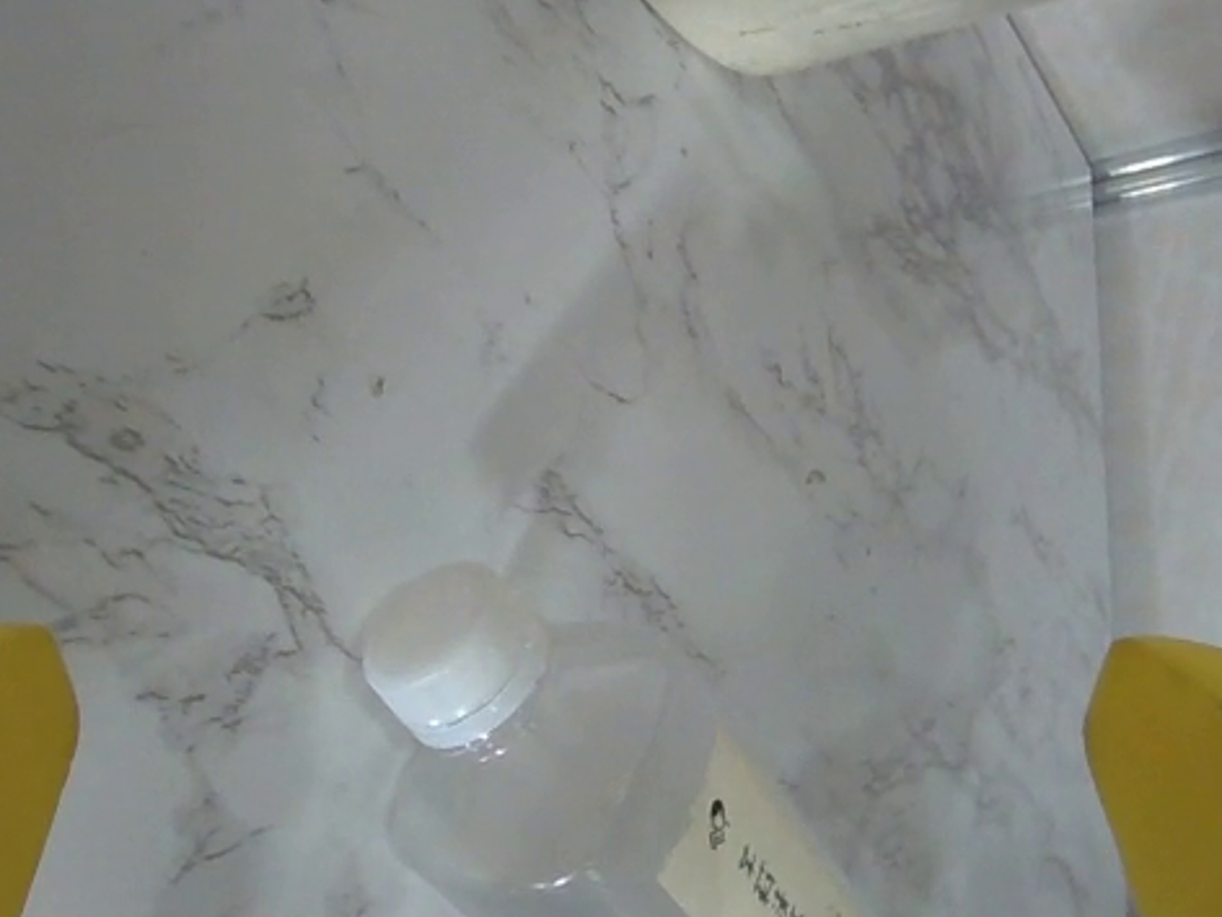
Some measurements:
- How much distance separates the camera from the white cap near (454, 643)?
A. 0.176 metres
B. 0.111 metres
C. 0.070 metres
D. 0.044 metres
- A
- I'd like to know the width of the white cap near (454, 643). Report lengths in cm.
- 3.0 centimetres
